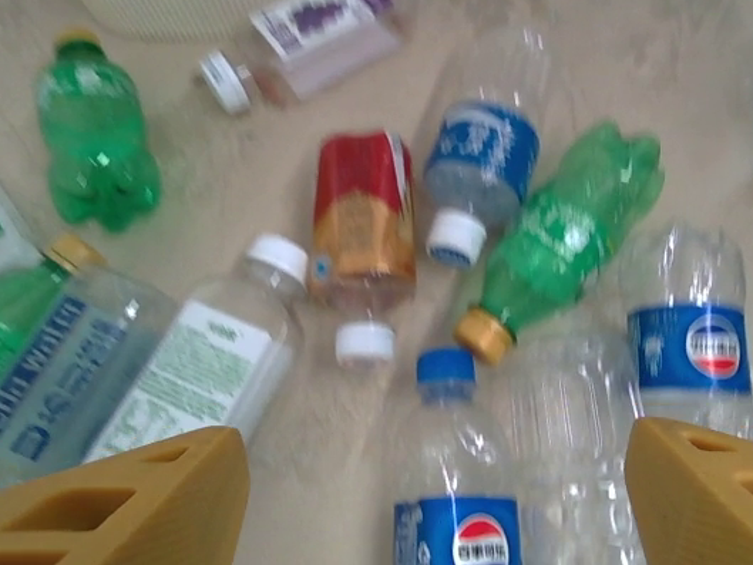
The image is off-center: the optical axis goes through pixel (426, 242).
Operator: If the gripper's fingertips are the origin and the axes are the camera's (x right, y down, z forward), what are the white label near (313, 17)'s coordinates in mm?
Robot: (-81, -195, 300)
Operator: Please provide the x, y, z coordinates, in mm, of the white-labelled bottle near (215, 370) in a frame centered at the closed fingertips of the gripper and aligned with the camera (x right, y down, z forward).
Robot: (-107, 30, 184)
